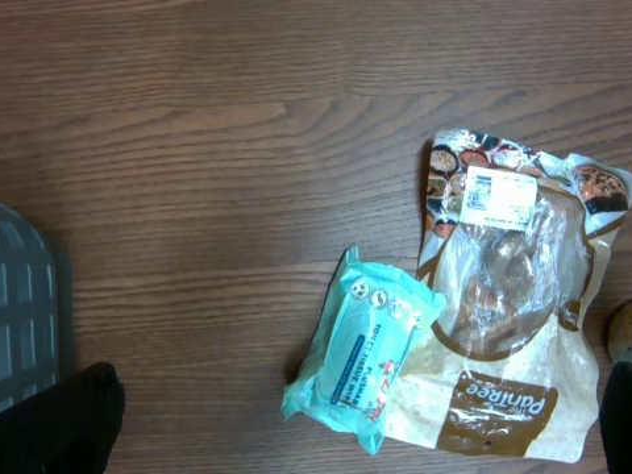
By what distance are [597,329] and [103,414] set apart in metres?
0.344

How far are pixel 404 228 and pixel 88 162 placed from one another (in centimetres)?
24.1

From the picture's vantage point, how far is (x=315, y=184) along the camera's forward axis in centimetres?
32.2

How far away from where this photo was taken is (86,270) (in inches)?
12.64

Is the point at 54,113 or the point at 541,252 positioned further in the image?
the point at 54,113

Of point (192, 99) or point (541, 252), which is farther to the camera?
point (192, 99)

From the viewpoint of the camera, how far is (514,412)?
0.285 meters

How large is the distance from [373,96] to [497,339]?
199mm

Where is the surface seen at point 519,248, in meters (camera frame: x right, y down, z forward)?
(0.142, 0.008, 0.291)

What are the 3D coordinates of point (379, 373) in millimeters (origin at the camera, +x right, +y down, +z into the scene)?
(43, 91, 283)

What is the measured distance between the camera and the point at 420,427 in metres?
0.298

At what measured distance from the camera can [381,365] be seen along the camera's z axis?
28.4cm

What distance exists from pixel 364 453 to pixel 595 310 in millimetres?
206

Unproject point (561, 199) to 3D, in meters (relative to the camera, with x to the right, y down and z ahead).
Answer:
(0.172, -0.026, 0.292)

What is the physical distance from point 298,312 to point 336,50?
20.2 centimetres

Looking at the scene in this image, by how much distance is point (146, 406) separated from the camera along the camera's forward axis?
0.315 metres

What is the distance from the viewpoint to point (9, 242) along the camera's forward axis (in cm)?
24.5

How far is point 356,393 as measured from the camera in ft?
0.921

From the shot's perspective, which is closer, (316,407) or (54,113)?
(316,407)

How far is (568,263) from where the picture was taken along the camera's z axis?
0.297 meters

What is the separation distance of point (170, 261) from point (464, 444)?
0.249 metres
